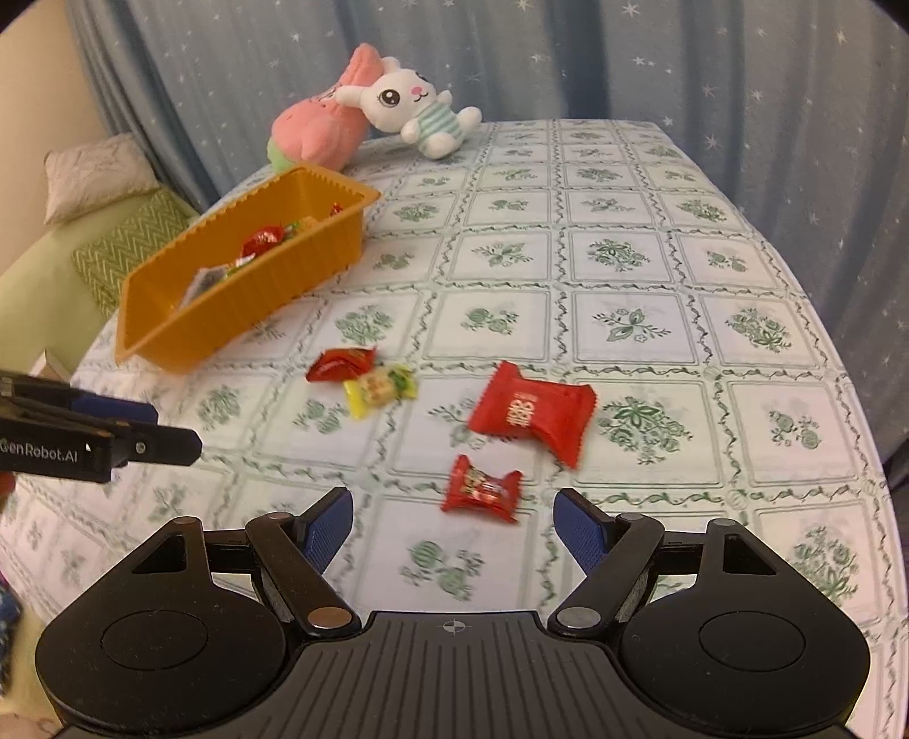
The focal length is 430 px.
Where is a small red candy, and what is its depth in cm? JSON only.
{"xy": [483, 490], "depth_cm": 20.2}
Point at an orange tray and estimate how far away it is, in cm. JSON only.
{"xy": [170, 347], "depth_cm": 30.2}
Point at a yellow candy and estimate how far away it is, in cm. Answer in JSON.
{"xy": [380, 390], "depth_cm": 26.3}
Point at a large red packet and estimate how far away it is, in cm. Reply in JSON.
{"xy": [531, 410], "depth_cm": 21.7}
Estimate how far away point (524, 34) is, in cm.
51.0
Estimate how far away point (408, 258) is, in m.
0.376
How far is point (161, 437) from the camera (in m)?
0.166
